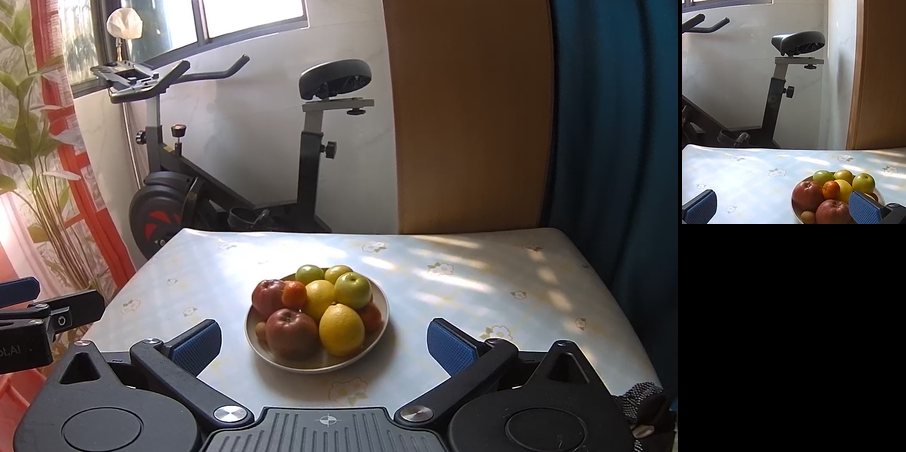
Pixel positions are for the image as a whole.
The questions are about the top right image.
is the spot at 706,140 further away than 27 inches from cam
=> Yes
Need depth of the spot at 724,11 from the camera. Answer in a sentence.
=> I'd estimate 42.7 inches.
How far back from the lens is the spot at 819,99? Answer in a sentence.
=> The spot at 819,99 sits about 48.3 inches away.
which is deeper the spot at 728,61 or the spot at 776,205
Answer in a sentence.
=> The spot at 728,61 is further away.
